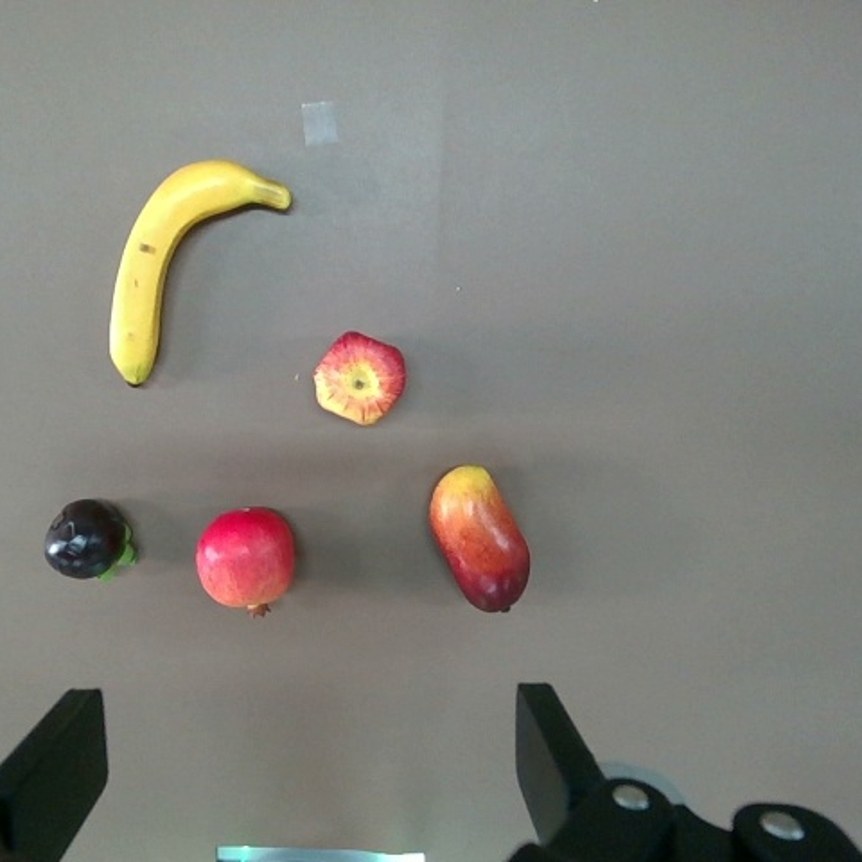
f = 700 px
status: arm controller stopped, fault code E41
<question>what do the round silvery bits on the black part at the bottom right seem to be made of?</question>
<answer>they look like they're made of metal.</answer>
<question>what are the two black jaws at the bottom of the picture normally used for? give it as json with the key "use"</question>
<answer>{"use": "gripping and picking up objects"}</answer>
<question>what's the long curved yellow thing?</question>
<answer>it's a banana, or a fake one made to look like it.</answer>
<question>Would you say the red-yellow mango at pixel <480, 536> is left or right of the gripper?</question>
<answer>Right, I think.</answer>
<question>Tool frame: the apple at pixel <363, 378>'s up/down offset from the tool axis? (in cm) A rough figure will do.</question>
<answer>Moving 8 cm up aligns it.</answer>
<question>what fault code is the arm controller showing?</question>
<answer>it's showing fault code E41.</answer>
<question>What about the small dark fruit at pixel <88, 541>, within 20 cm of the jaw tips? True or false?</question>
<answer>false</answer>
